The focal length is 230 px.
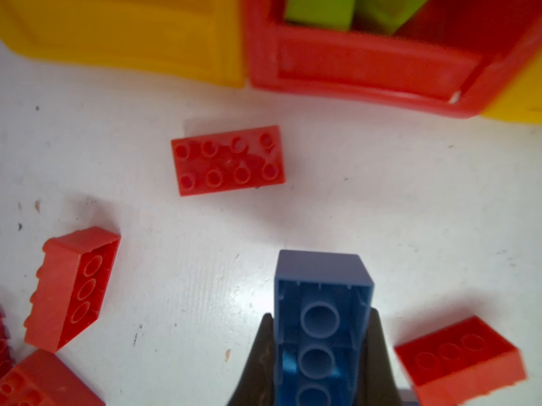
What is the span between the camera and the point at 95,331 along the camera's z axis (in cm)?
17.8

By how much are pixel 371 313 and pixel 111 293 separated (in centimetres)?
17.8

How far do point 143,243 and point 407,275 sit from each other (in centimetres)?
18.6

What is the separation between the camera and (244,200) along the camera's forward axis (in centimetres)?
15.6

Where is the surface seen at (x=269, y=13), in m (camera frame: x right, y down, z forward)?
(0.000, -0.073, 0.093)

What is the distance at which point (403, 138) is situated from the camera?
143mm

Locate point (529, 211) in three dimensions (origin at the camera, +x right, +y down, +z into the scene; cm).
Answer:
(17.5, 0.5, 14.3)

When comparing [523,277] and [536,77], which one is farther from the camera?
[523,277]

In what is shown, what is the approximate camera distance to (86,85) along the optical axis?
154 millimetres

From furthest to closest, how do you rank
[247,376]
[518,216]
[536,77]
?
[518,216] > [536,77] > [247,376]

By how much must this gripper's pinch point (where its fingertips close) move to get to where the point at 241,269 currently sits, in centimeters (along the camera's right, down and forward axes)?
(-2.5, -0.6, 6.8)

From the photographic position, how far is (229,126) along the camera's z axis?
0.15m

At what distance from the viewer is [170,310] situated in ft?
0.56

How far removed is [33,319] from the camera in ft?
0.48

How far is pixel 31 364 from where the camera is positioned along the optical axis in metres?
0.17

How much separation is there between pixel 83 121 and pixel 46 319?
11.6cm

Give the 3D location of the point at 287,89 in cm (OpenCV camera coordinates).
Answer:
(0.9, -5.4, 11.5)

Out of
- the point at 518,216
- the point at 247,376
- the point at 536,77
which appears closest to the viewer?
the point at 247,376

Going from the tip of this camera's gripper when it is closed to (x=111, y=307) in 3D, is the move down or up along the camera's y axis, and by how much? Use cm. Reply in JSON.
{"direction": "down", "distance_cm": 2.1}

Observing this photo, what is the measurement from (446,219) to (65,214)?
0.26 metres

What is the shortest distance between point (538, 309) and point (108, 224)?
12.15 inches

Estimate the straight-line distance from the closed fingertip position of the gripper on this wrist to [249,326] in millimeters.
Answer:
84

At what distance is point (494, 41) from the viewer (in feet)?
0.31

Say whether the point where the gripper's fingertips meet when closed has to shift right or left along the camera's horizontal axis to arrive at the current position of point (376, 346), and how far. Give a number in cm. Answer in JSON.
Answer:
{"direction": "right", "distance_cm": 2.8}

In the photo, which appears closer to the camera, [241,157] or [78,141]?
[241,157]

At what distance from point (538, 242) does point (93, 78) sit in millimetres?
314

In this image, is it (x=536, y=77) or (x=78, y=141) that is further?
(x=78, y=141)
